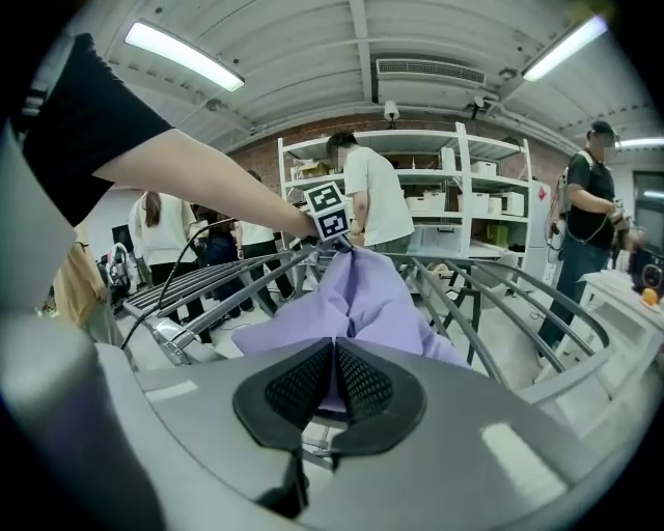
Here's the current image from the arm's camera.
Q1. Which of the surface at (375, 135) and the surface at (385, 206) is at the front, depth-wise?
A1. the surface at (385, 206)

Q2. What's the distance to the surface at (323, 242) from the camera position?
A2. 0.32 metres

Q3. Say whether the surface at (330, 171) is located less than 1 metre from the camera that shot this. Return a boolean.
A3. false

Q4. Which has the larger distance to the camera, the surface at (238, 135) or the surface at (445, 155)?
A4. the surface at (238, 135)

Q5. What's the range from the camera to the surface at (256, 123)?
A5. 2.05 metres

